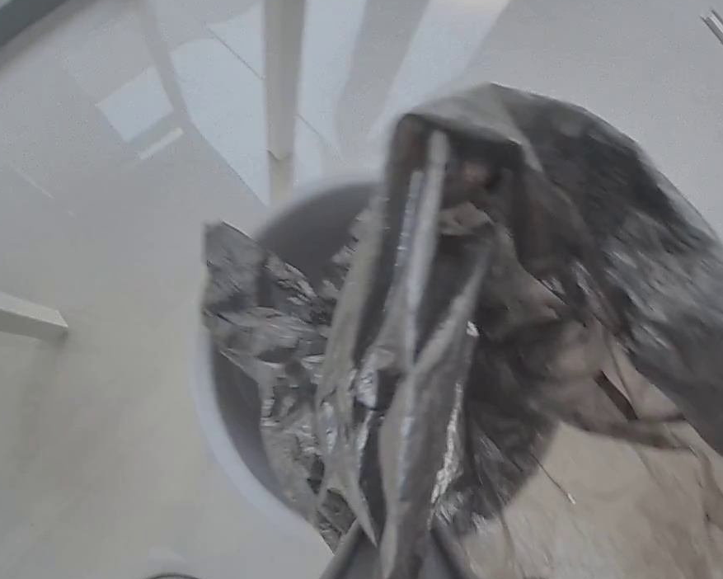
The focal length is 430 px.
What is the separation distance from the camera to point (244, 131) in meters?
0.505

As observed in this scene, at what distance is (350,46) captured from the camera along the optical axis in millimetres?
559

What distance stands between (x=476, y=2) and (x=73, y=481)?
2.925 feet

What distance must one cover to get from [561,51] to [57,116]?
2.567ft

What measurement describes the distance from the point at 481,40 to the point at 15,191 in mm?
698

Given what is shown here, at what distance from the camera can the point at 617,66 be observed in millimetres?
664

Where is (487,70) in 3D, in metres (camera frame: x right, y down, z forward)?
(0.191, -0.338, 0.597)

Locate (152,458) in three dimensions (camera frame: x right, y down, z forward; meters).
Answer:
(-0.227, 0.181, 0.417)

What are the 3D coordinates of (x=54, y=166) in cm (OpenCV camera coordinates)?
(-37.8, -15.1, 45.0)

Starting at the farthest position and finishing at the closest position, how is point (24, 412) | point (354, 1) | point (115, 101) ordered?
point (354, 1)
point (115, 101)
point (24, 412)

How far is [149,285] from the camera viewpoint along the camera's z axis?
0.450 m

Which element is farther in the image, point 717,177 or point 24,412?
point 717,177

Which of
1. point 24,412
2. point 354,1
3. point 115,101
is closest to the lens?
point 24,412

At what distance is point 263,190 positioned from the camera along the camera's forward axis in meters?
0.496

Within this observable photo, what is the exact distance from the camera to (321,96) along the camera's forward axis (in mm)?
535

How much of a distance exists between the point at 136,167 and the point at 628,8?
99.4cm

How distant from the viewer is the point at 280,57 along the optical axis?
1.072ft

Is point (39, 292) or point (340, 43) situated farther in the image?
point (340, 43)

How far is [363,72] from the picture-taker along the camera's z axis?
0.553 meters

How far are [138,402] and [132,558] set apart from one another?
17.7 centimetres

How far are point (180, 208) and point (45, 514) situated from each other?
383 mm

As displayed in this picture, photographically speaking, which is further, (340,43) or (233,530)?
(340,43)

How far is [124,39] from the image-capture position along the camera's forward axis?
496 mm
